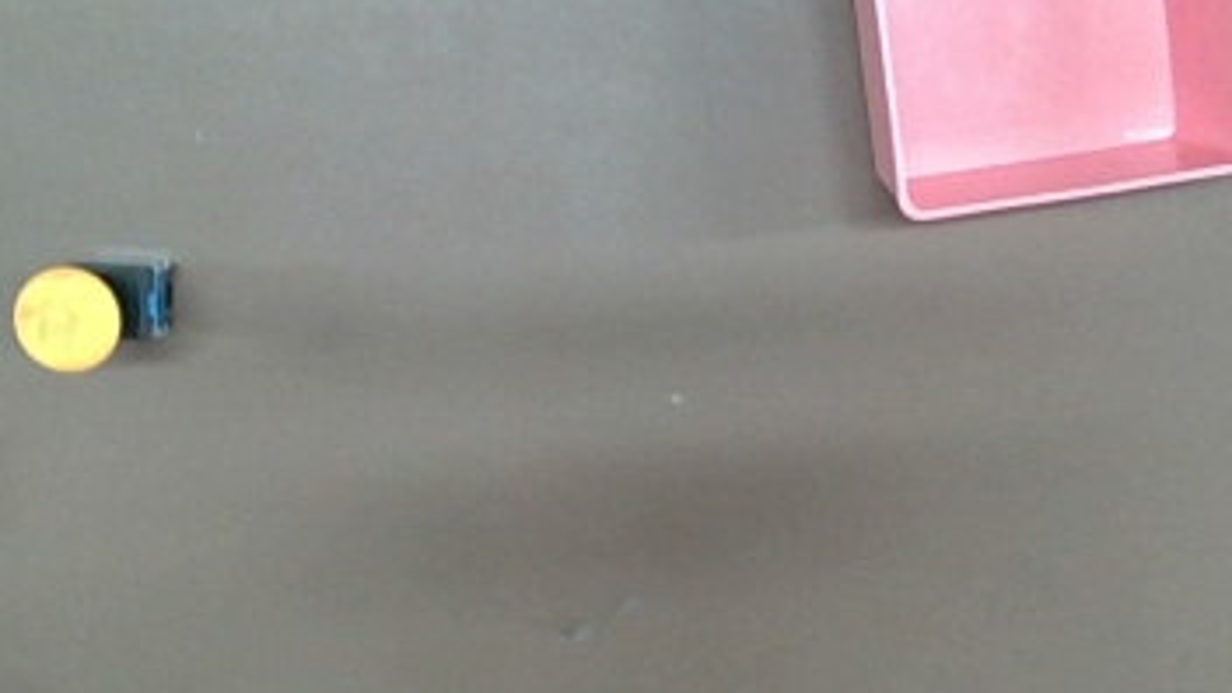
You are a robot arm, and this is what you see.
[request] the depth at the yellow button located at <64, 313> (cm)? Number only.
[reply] 49.5
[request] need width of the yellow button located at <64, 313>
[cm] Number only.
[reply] 3.9
